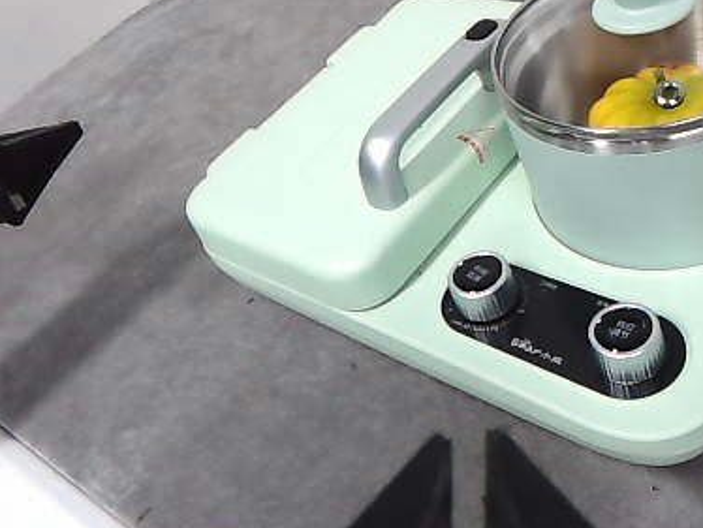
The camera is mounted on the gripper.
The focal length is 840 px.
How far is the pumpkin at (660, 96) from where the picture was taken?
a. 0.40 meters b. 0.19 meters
a
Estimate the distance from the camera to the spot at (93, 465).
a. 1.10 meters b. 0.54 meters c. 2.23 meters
b
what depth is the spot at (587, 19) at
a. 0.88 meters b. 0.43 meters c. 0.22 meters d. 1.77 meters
b
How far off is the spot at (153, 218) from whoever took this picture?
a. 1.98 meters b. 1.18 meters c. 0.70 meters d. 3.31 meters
c
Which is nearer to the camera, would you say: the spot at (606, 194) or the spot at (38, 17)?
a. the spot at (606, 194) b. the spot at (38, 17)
a
